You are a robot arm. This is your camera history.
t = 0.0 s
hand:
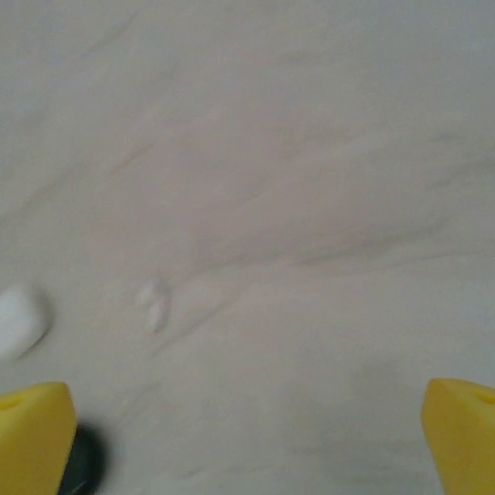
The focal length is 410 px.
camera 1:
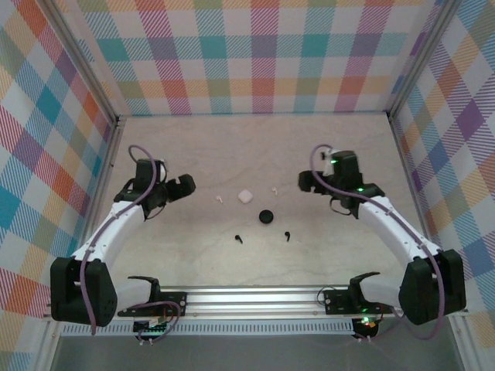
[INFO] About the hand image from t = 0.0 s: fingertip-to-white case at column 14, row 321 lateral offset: 16.9 centimetres left
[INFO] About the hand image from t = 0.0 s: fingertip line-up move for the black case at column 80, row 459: 9.6 centimetres left / 14.3 centimetres down
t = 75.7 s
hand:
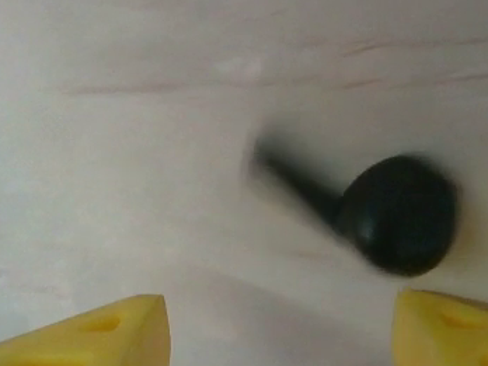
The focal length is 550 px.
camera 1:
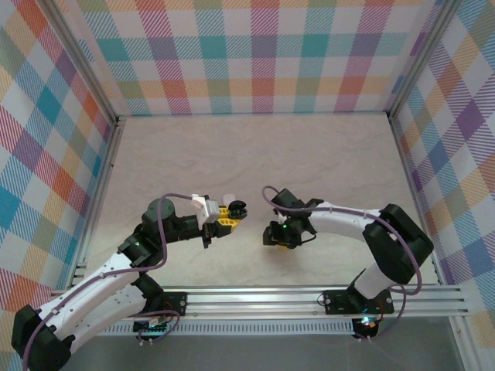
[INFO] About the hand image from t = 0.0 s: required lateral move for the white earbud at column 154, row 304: left
